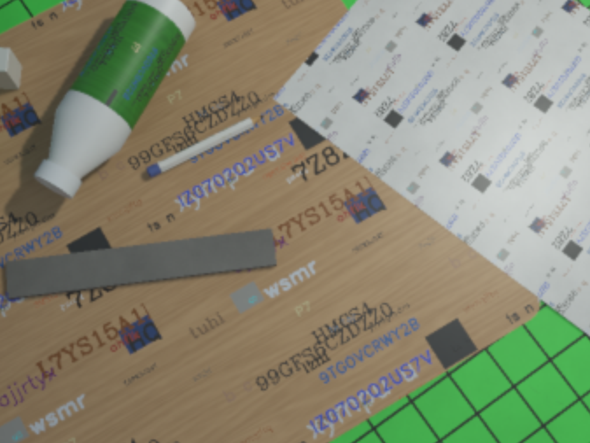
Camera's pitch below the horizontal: 74°
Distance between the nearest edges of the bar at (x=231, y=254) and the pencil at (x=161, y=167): 0.049 m
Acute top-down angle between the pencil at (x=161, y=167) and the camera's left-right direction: 29°
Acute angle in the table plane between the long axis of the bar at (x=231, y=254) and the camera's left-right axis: 8°
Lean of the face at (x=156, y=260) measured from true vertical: 90°
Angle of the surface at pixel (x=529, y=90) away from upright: 90°
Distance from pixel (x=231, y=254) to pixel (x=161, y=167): 0.082 m
